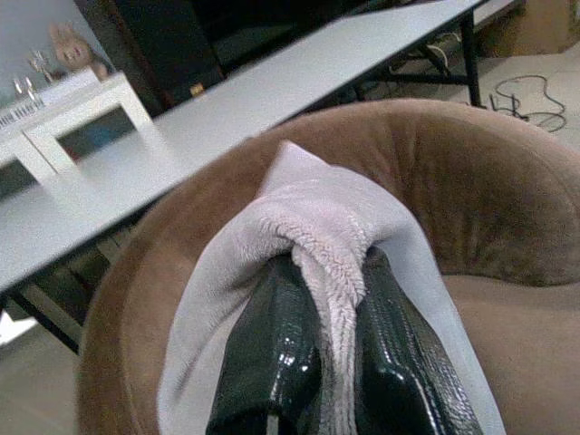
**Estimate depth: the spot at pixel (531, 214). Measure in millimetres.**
596 millimetres, roughly.

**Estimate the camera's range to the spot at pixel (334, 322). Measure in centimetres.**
It's 6.5 centimetres away.

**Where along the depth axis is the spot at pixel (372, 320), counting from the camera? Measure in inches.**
Estimated at 2.5 inches.

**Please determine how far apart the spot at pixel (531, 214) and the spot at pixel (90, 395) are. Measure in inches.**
It's about 28.4 inches.

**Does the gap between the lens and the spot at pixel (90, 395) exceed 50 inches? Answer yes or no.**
No.

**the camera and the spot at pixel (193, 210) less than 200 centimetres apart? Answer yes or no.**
Yes.

